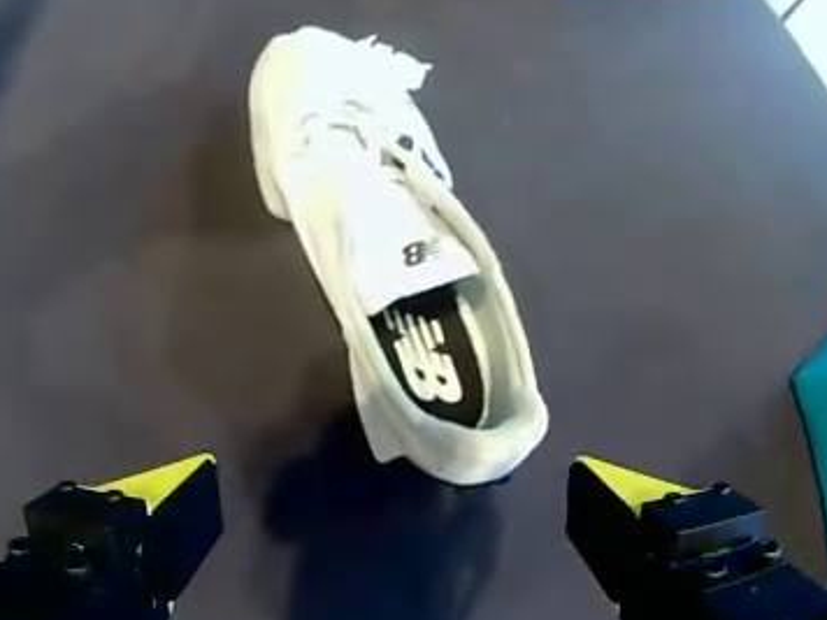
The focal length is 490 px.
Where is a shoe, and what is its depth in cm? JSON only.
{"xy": [347, 156], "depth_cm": 23.1}
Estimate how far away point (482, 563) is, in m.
0.267
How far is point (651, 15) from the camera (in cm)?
37.9
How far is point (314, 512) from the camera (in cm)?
26.9
